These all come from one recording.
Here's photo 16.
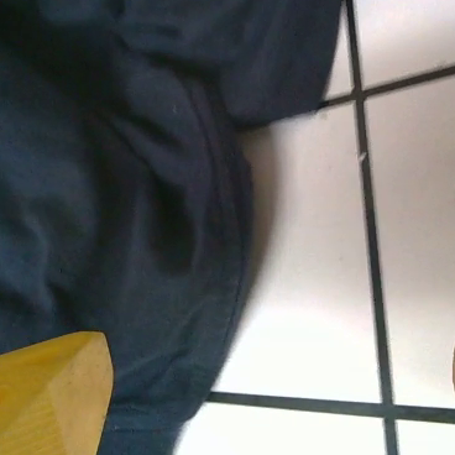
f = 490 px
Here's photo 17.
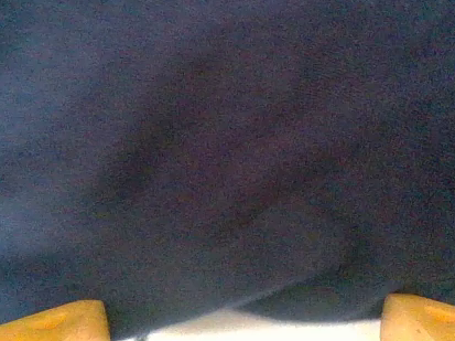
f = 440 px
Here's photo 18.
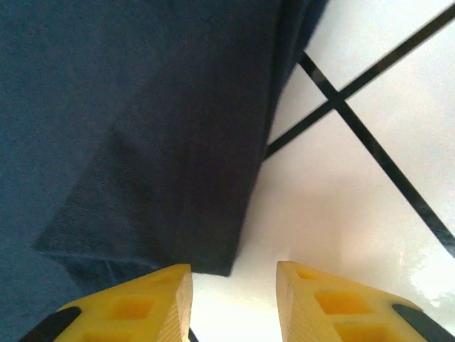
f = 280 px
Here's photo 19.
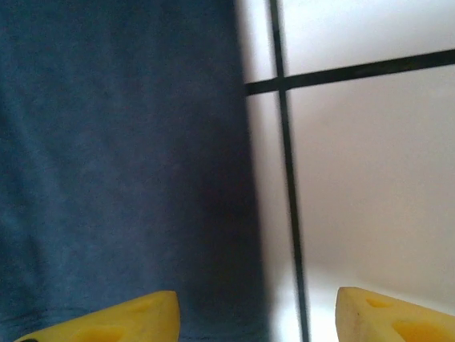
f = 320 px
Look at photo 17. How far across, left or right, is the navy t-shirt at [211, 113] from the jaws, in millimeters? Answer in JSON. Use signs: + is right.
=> {"right_mm": -7}
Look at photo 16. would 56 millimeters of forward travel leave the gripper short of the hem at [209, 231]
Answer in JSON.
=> {"result": true}
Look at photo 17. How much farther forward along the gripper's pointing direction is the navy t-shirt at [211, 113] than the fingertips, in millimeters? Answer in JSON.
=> {"result_mm": 26}
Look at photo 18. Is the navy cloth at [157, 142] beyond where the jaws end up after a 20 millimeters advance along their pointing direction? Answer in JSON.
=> {"result": true}
